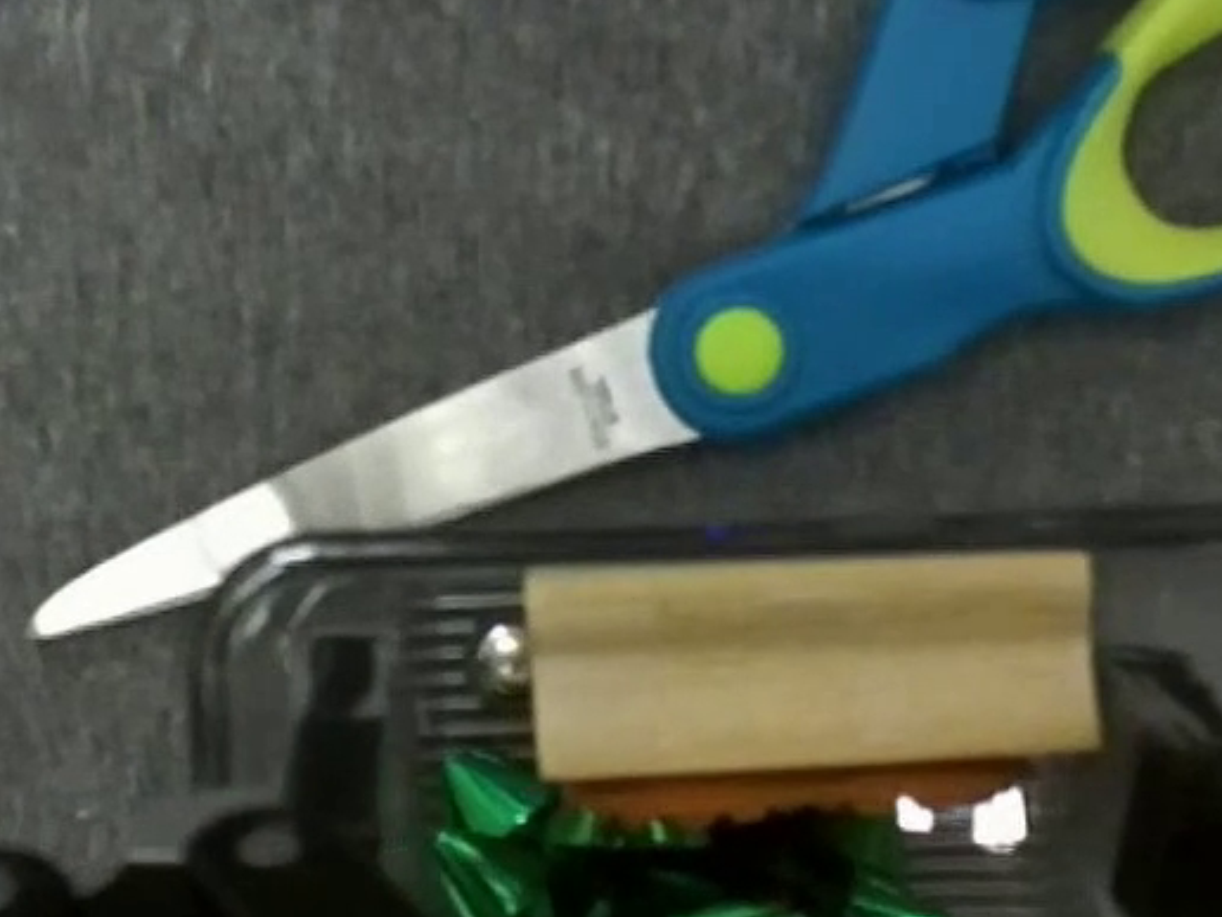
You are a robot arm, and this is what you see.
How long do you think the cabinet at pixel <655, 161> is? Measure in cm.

I'd need a view that shows the cabinet, and this one doesn't.

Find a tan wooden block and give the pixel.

<813, 667>

